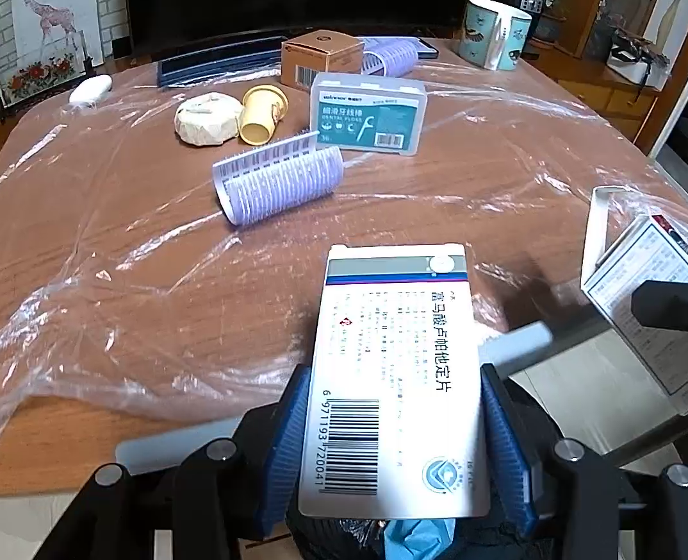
Checking: how far is point column 196, row 409 from the yellow cup located at column 262, row 113 (millimeters)?
208
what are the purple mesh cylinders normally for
curling hair
What is the depth value of the cardboard box located at column 319, row 56 (millimeters)?
305
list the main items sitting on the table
hair rollers, floss case, small brown box, yellow cup, round wrapped item, white mouse-like object, patterned cup
Taking depth into account, what's the distance between the wooden table located at column 109, row 248 and the white medicine box located at column 397, row 370 (millimeters)?
196
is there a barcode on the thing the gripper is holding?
Yes, there's a barcode near its lower left.
